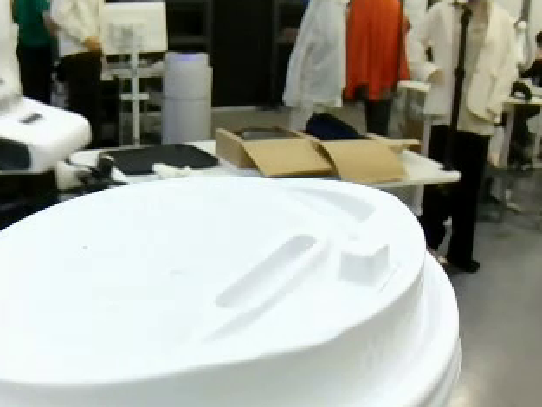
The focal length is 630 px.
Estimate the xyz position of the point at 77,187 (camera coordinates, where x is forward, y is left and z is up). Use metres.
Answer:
(0.464, 0.145, 0.014)

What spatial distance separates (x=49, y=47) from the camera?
14.455 ft

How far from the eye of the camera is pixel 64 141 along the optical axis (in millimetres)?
400

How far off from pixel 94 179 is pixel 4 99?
0.340ft

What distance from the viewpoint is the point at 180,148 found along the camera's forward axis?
202.4 centimetres

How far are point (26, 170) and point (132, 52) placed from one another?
190.19 inches

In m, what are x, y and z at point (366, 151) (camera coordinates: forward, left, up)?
(1.949, -0.296, 0.163)

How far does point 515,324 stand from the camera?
120.82 inches

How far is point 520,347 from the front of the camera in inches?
112.14

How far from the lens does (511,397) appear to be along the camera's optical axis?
2.455m

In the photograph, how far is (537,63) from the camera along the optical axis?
19.741ft

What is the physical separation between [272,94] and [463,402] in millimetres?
5501

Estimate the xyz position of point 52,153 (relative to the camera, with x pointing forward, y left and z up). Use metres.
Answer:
(0.388, 0.138, 0.034)

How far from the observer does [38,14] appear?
4.335 metres

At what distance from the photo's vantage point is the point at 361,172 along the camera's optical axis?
74.41 inches
